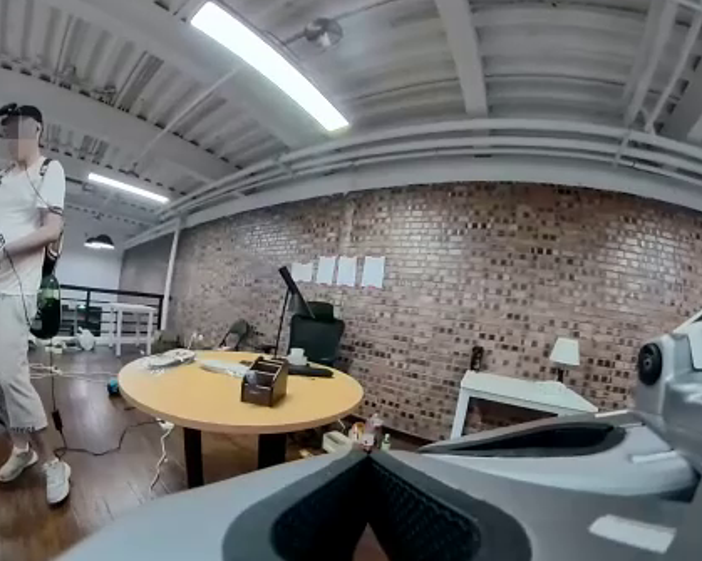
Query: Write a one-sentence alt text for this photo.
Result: A person stands near a round wooden table in a room with a brick wall, seen past grey robot parts in the foreground.
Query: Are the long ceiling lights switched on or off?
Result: Switched on
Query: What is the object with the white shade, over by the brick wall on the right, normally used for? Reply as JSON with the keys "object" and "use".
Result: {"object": "lamp", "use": "giving light"}
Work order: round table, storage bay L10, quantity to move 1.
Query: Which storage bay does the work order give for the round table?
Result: Bay L10
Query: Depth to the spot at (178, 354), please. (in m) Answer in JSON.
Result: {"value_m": 0.99}
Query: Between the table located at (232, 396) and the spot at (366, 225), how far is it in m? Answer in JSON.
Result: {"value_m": 2.17}
